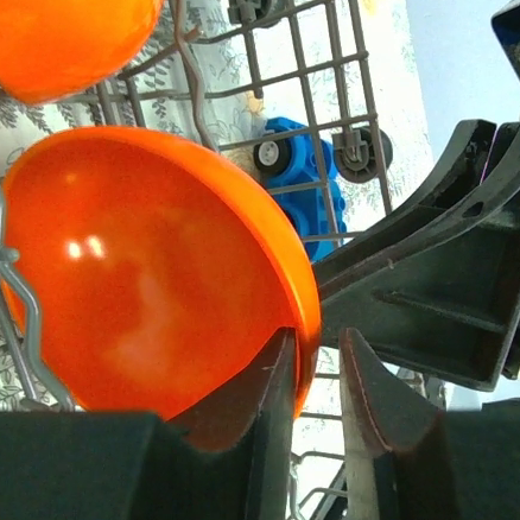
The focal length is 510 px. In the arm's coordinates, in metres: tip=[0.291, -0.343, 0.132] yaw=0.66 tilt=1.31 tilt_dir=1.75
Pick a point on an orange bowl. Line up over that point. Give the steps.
Orange bowl: pixel (165, 265)
Going straight down, the gripper lands at: (202, 333)
Gap right in the image: about -0.009 m
Gap up in the image: about 0.022 m
Image right, in the arm's axes = (cos(yaw), sin(yaw)) = (cos(0.66), sin(0.66)) = (0.790, 0.613)
Image up, in the arm's axes = (-sin(yaw), cos(yaw)) = (-0.613, 0.790)
Move = gap right * image right + gap up * image up = -0.009 * (0.790, 0.613) + 0.022 * (-0.613, 0.790) = (-0.021, 0.012) m
Goal = tip + move = (0.291, -0.343) + (-0.021, 0.012) = (0.270, -0.331) m
Distance to move = sqrt((-0.021)^2 + 0.012^2) = 0.024 m
Already lined up (within 0.02 m)? 0.024 >= 0.02, so no
